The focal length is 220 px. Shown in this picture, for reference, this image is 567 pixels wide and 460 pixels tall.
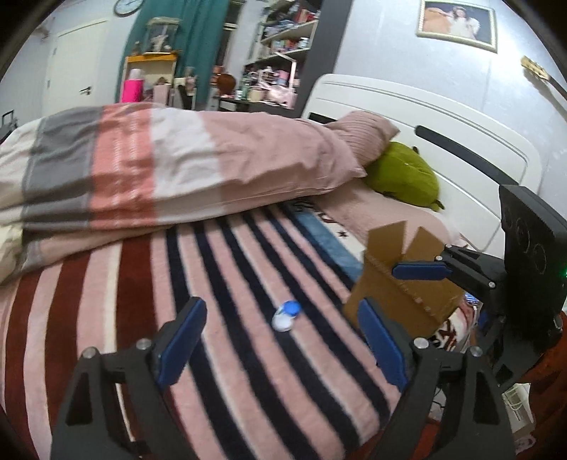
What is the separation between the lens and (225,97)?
1.871m

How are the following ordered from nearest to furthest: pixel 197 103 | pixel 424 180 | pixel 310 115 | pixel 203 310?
pixel 203 310, pixel 424 180, pixel 310 115, pixel 197 103

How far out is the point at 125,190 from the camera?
1.227 feet

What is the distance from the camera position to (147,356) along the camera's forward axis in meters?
0.063

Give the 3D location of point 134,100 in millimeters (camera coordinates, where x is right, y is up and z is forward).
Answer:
(-1593, 1491, 1557)

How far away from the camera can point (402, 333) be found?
0.260 ft

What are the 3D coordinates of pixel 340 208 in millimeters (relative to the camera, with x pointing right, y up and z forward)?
(181, 98, 667)

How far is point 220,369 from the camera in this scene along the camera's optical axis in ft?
0.828

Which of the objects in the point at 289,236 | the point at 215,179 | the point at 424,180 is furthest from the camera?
the point at 424,180

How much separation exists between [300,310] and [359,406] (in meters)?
0.199

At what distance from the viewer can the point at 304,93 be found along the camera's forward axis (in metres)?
1.321

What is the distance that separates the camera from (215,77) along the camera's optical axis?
2058 millimetres

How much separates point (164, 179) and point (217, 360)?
39.0 centimetres

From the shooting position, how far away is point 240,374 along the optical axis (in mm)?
254

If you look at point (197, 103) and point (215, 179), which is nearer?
point (215, 179)

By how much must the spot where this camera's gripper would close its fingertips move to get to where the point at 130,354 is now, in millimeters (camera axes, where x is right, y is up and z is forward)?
(-59, -10, -71)

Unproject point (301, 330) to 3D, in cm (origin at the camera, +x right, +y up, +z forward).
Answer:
(3.1, -15.2, 34.1)

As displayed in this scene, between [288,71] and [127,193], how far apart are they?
6.229 ft

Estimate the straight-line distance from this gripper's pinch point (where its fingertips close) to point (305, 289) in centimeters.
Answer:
30.1

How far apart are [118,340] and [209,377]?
150 millimetres

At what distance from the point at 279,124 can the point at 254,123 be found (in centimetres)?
7.4

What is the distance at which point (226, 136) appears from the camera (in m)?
0.529

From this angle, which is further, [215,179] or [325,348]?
[215,179]

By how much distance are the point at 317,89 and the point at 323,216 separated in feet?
3.799

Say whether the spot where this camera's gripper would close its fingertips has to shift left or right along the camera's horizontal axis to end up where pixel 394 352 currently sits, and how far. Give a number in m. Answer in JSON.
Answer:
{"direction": "right", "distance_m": 0.045}

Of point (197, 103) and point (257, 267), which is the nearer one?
point (257, 267)

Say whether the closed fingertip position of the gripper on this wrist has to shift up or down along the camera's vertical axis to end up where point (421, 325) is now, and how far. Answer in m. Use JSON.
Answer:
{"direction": "down", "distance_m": 0.076}
